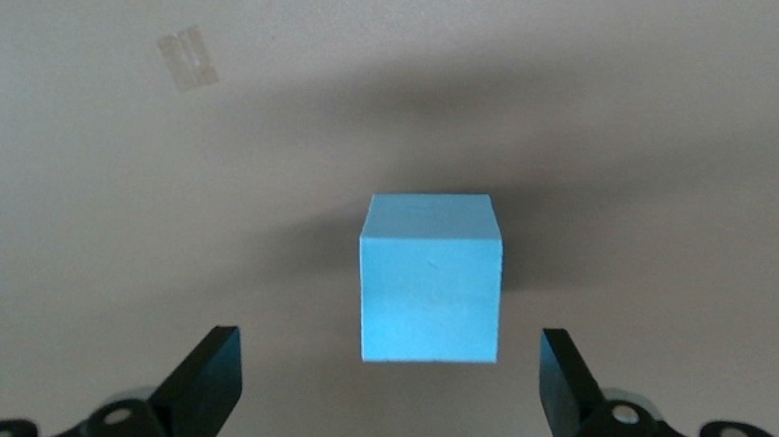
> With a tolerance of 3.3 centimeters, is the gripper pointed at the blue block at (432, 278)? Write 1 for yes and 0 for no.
1
